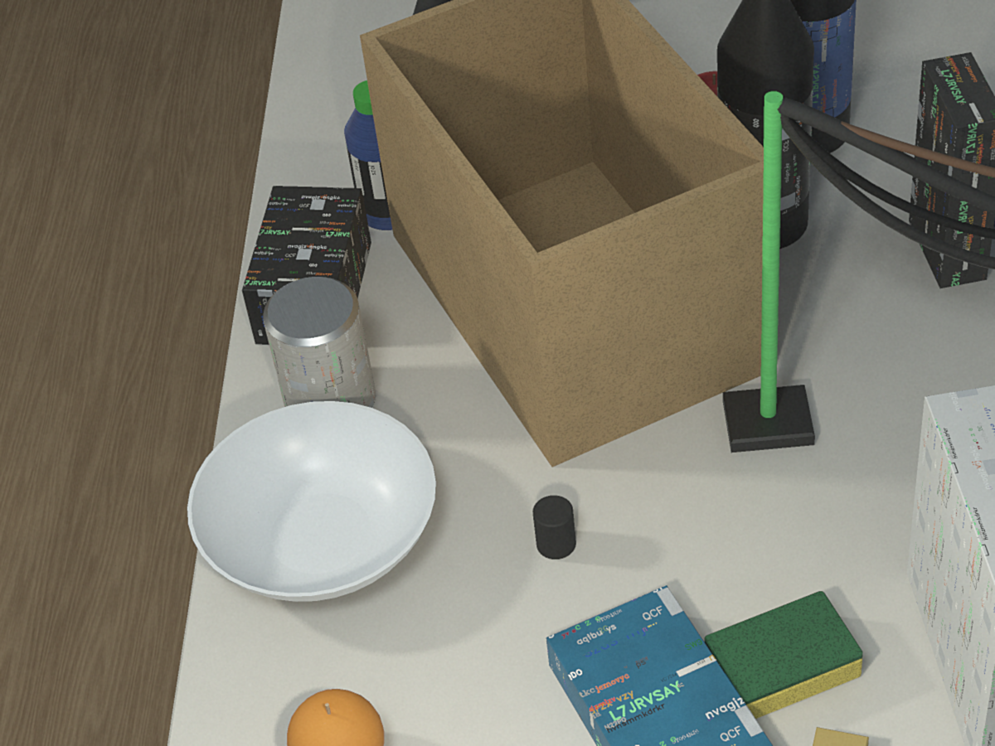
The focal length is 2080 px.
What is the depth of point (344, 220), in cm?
172.1
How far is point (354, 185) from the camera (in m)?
1.787
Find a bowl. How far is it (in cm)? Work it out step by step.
Position in the image: (312, 501)
Edge pixels: (188, 522), (435, 481)
Apparent size = sqrt((435 - 188)^2 + (522 - 481)^2) = 250 px
True size ≈ 18.6 cm
Distance from the camera = focal length * true size / apparent size = 2080 * 18.6 / 250 = 154.8 cm
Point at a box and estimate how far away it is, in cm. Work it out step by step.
Position in the image: (306, 244)
Edge pixels: (253, 252), (361, 279)
Apparent size = sqrt((361 - 253)^2 + (279 - 252)^2) = 111 px
True size ≈ 9.6 cm
Distance from the camera = focal length * true size / apparent size = 2080 * 9.6 / 111 = 179.9 cm
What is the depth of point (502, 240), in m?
1.490
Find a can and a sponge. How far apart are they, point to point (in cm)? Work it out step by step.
Can: at (319, 343), depth ≈ 157.1 cm
Sponge: at (787, 654), depth ≈ 143.9 cm
Offset in the image plane ≈ 39.9 cm
Depth offset = 157.1 - 143.9 = 13.2 cm
Distance = sqrt(offset in the image plane^2 + depth offset^2) = sqrt(39.9^2 + 13.2^2) = 42.0 cm
